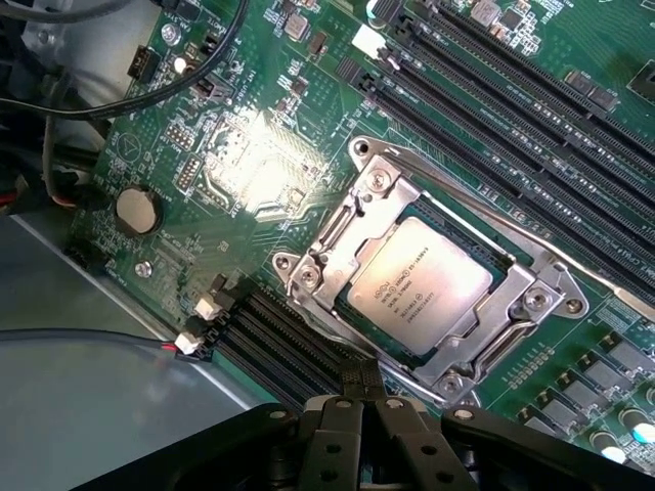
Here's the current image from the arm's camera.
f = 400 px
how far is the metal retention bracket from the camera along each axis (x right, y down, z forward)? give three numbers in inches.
0.1, -0.2, 6.0

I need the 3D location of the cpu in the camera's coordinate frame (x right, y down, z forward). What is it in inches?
1.3, 0.5, 5.7

